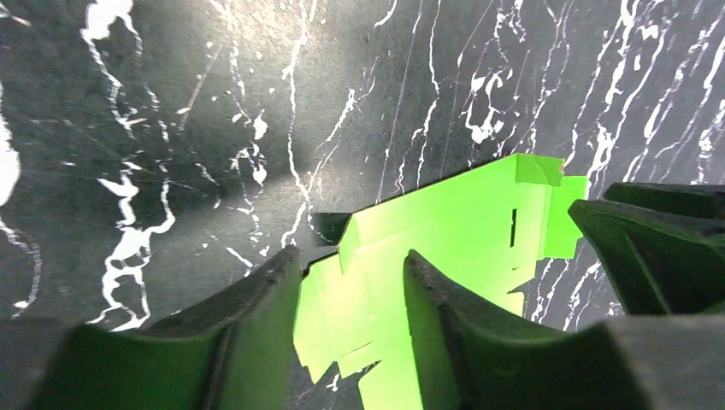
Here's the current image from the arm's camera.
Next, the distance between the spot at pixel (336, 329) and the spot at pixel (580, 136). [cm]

22.0

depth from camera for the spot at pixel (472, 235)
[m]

0.257

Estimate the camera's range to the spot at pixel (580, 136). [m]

0.267

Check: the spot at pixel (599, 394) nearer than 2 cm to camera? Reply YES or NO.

NO

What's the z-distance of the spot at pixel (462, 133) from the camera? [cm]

21.9

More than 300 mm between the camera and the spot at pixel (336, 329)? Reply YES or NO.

NO

